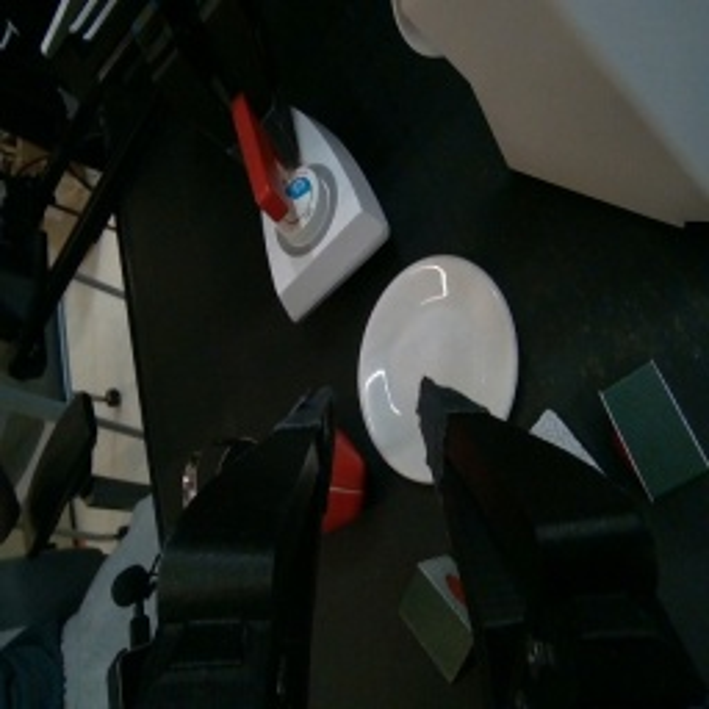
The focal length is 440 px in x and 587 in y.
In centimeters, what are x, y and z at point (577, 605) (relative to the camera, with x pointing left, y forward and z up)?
(-3.7, 7.0, -3.1)

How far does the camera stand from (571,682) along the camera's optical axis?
0.207 ft

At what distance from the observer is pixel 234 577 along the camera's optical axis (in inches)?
2.78

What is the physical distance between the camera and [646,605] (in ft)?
0.230

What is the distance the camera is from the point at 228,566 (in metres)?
0.071

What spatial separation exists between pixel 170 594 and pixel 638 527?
0.078m

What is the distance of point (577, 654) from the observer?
0.216 feet

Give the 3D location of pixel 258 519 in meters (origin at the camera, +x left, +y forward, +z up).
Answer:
(0.017, 0.080, -0.022)

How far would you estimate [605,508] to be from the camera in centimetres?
7.4

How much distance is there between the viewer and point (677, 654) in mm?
65

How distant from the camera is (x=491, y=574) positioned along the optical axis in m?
0.107

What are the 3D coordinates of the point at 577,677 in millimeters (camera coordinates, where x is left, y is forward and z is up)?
(-33, 64, -36)

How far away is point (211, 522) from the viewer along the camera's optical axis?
7.9 cm

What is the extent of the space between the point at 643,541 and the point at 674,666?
13 millimetres
